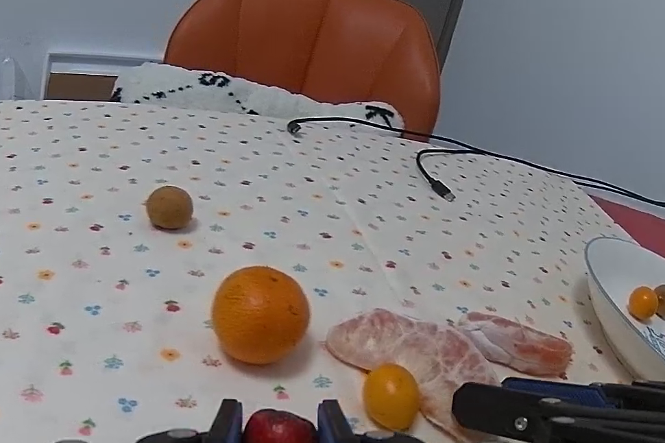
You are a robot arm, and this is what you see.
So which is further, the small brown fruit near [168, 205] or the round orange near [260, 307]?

The small brown fruit sits farther back.

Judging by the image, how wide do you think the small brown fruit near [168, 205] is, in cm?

Close to 2.7 cm.

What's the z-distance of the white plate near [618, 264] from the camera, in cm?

Somewhere near 34.9 cm.

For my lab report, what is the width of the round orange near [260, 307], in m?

0.040 m wide.

